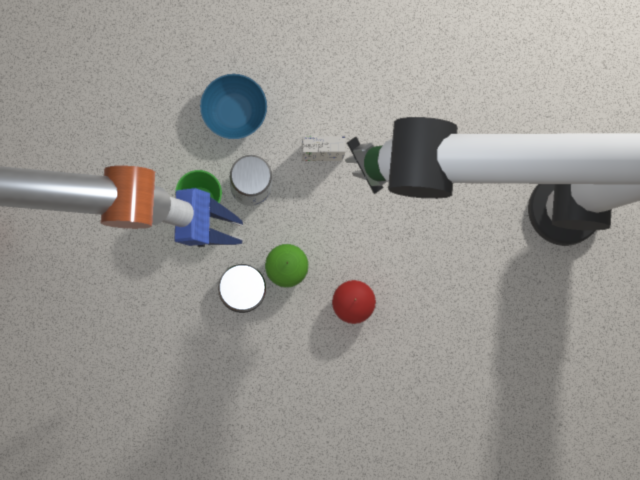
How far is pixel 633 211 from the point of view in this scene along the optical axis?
2.983 m

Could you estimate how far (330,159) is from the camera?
9.702 ft

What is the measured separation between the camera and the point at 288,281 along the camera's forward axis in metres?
2.877

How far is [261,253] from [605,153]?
2.419 feet

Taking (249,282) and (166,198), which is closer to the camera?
(166,198)

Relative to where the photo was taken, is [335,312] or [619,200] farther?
[335,312]

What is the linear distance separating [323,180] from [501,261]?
354mm

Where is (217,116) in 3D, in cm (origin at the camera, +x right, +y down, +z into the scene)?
(-18.6, -22.4, 296.8)

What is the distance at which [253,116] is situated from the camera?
2967 millimetres

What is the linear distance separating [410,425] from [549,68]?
704 millimetres

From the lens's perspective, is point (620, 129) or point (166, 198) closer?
point (166, 198)

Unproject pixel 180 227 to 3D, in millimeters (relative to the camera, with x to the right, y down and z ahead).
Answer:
(-218, -20, 2560)

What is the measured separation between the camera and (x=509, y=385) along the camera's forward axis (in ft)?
9.605

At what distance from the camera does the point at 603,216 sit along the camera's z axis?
2760mm

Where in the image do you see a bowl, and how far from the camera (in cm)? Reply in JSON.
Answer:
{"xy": [233, 106], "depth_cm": 297.3}

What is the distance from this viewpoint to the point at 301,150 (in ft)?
9.721

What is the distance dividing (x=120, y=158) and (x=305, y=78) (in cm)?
36.7

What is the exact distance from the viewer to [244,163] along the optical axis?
2.851 metres

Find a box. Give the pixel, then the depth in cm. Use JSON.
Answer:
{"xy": [323, 148], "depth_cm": 288.9}
